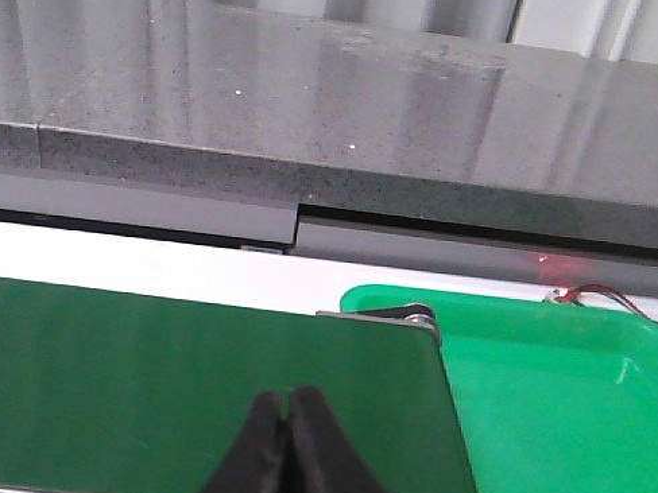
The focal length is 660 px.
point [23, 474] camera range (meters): 0.28
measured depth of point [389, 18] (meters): 1.10
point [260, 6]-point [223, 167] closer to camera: point [223, 167]
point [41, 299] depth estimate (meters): 0.38
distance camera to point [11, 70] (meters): 0.64
